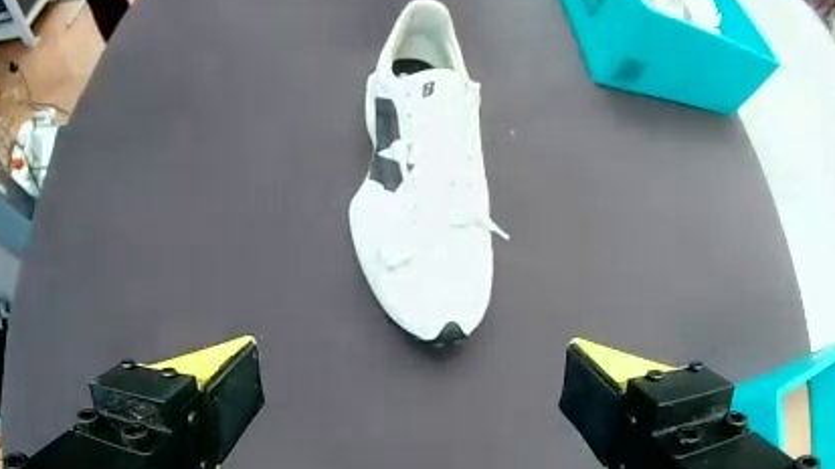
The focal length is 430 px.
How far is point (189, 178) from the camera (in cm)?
36.3
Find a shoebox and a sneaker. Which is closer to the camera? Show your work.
Shoebox: at (637, 49), depth ≈ 45.9 cm
Sneaker: at (421, 229), depth ≈ 30.6 cm
Compare the depths: 30.6 < 45.9
Closer to the camera: sneaker
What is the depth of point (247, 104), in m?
0.413
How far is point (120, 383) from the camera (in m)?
0.065
